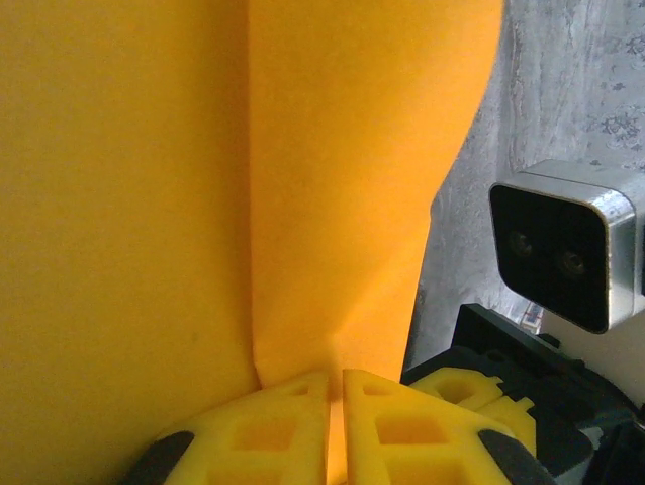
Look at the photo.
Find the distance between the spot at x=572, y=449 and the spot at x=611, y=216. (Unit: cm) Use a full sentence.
Between the spot at x=572, y=449 and the spot at x=611, y=216, the distance is 6 centimetres.

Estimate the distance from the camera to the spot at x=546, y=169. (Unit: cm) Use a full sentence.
Along the camera's viewing axis, the spot at x=546, y=169 is 12 centimetres out.

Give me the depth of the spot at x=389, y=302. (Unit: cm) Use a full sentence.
The distance between the camera and the spot at x=389, y=302 comes out to 10 centimetres.

